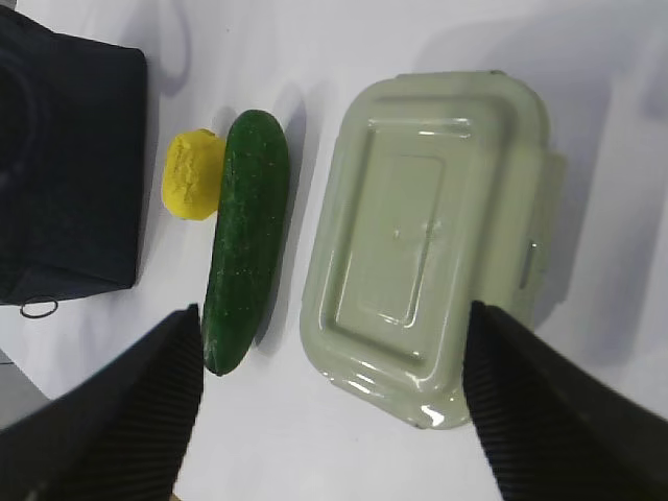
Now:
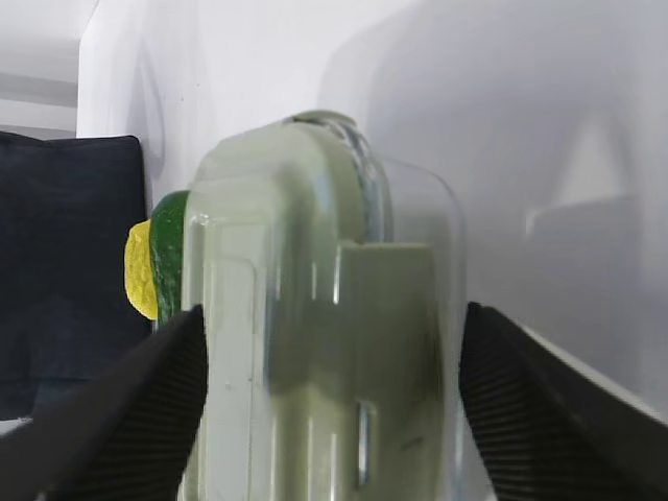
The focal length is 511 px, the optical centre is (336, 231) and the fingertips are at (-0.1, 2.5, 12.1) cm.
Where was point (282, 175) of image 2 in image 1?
[497, 104]
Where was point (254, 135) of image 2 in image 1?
[454, 76]
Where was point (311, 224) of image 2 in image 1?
[518, 136]
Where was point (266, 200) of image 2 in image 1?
[482, 119]
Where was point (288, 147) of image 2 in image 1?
[501, 88]
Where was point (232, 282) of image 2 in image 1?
[414, 172]
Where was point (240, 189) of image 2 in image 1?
[445, 110]
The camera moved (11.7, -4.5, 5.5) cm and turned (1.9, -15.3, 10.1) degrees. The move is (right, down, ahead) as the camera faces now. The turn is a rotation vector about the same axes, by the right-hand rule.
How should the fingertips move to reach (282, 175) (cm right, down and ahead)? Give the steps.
In image 1: (497, 104)
Lens distortion: small
Without the rotation = (497, 104) rotated by (-1.9, 15.3, -10.1) degrees = (634, 65)
Shift in x = 634 - 282 = 352 px
Pixels from centre = 634 - 336 = 298 px
Depth = (focal length * move right - pixels from centre * move ahead) / shift = (511 * 11.7 - 298 * 5.5) / 352 = (5978.7 - 1639) / 352 = 4339.7 / 352 = 12.3 cm
Right of the camera = (x - centre x) * depth / focal length = (282 - 336) * 12.3 / 511 = -1.3 cm
Down from the camera = (y - centre y) * depth / focal length = (175 - 231) * 12.3 / 511 = -1.3 cm
Offset = (right, down, depth) - fingertips = (-1.3, -1.3, 12.3) - (-0.1, 2.5, 12.1) = (-1.2, -3.8, 0.2) cm
If I closed now, would that point be between the fingertips? no
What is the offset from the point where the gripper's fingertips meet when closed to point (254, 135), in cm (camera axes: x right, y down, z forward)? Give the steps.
In image 1: (454, 76)
Lens distortion: small
Without the rotation = (454, 76) rotated by (-1.9, 15.3, -10.1) degrees = (576, 48)
Shift in x = 576 - 254 = 322 px
Pixels from centre = 576 - 336 = 240 px
Depth = (focal length * move right - pixels from centre * move ahead) / shift = (511 * 11.7 - 240 * 5.5) / 322 = (5978.7 - 1320) / 322 = 4658.7 / 322 = 14.5 cm
Right of the camera = (x - centre x) * depth / focal length = (254 - 336) * 14.5 / 511 = -2.3 cm
Down from the camera = (y - centre y) * depth / focal length = (135 - 231) * 14.5 / 511 = -2.7 cm
Offset = (right, down, depth) - fingertips = (-2.3, -2.7, 14.5) - (-0.1, 2.5, 12.1) = (-2.2, -5.2, 2.4) cm
If I closed now, would that point be between the fingertips? no
